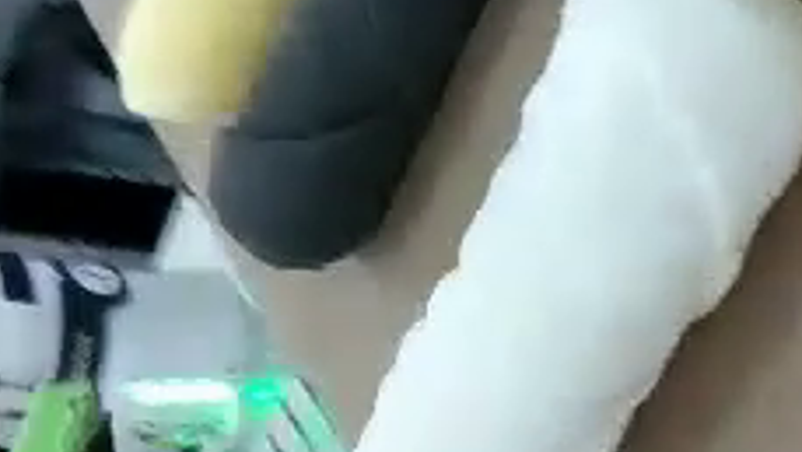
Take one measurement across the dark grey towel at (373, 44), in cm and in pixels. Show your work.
Real size ≈ 7.0 cm
Edge pixels: (294, 7), (447, 79)
Apparent size = sqrt((447 - 294)^2 + (79 - 7)^2) = 169 px
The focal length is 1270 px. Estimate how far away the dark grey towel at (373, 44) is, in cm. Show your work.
Distance from the camera = focal length * real size / apparent size = 1270 * 7.0 / 169 = 52.6 cm
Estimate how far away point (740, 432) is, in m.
0.39
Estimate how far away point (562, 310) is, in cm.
36.5
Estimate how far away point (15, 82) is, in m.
1.90
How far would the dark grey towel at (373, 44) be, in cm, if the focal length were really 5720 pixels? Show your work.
Distance from the camera = focal length * real size / apparent size = 5720 * 7.0 / 169 = 236.9 cm
